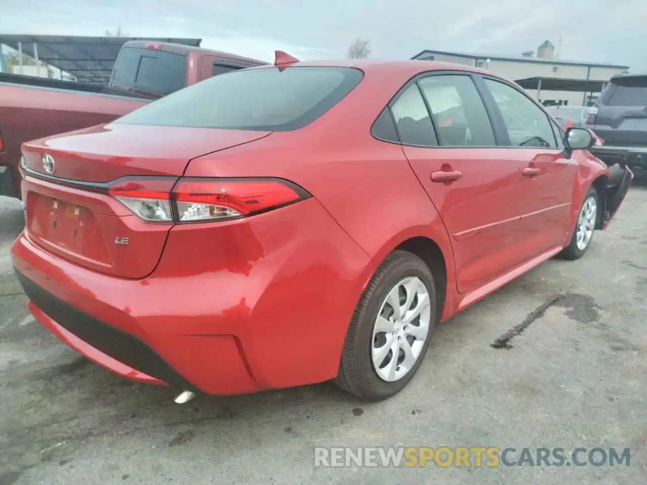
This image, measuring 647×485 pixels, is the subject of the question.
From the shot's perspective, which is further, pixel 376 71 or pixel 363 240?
pixel 376 71

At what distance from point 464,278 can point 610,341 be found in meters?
1.06

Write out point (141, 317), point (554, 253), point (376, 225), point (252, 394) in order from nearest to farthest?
point (141, 317)
point (376, 225)
point (252, 394)
point (554, 253)

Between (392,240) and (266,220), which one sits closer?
(266,220)

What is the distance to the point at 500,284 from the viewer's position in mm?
3184

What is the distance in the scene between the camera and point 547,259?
170 inches

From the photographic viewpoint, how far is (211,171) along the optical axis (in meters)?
1.65

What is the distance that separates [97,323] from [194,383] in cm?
41

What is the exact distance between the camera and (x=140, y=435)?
6.94 feet

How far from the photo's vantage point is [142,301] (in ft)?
5.61

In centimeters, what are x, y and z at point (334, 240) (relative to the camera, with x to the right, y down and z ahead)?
(4, -1, 189)

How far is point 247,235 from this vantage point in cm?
166

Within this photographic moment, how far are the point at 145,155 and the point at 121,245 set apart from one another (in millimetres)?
320

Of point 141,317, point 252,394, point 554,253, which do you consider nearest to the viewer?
point 141,317

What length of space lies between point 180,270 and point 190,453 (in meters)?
0.82

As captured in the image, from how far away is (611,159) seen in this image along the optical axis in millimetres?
7242

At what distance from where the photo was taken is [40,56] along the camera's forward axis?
15859 millimetres

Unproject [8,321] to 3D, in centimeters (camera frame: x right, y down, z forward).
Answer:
(-195, 49, 312)

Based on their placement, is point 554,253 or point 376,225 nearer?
point 376,225

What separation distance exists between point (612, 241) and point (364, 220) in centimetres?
440

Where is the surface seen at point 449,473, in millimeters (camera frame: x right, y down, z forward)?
(486, 892, 1950)

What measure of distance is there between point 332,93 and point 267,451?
5.01ft

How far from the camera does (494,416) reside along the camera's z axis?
228cm
